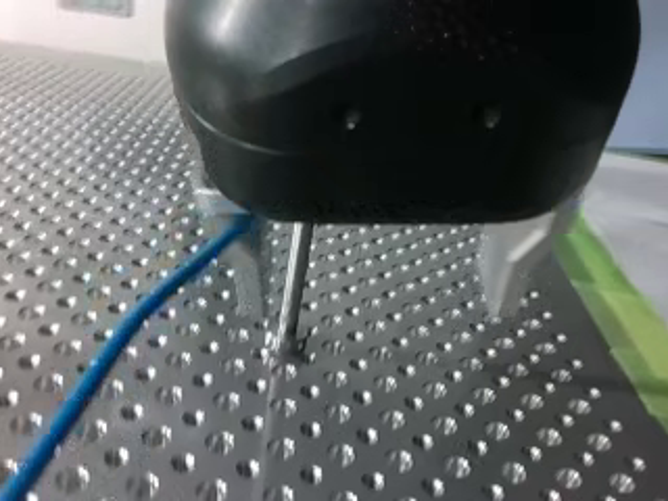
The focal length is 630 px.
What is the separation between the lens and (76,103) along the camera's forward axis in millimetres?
495

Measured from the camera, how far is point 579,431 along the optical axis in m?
0.241

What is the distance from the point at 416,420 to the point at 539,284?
0.491 feet

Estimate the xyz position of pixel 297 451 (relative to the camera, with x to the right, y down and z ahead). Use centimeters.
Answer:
(-1.2, 6.6, 20.7)

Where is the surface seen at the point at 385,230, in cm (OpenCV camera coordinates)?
(3.0, -1.2, 37.7)

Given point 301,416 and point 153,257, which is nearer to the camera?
point 301,416

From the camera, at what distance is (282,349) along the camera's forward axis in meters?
0.255

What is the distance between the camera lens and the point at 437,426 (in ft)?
0.769

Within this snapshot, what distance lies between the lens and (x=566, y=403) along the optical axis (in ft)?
0.838

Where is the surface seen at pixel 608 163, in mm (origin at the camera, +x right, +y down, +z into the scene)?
(272, -86, 635)

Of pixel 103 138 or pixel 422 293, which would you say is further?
pixel 103 138

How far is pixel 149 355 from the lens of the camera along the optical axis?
0.237 m

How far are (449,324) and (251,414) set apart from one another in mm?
115

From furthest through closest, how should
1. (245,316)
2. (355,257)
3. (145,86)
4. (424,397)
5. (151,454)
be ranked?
(145,86), (355,257), (245,316), (424,397), (151,454)

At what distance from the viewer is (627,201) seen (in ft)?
1.738

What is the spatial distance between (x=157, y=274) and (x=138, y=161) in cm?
14.6

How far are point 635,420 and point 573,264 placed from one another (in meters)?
0.143

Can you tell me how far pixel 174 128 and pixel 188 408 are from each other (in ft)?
1.026

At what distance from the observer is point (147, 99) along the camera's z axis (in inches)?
21.24

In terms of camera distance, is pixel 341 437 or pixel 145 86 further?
pixel 145 86

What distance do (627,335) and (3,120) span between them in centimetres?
41.2

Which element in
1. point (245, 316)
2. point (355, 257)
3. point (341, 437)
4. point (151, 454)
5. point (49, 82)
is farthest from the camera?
point (49, 82)

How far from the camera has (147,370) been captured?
23.0 cm
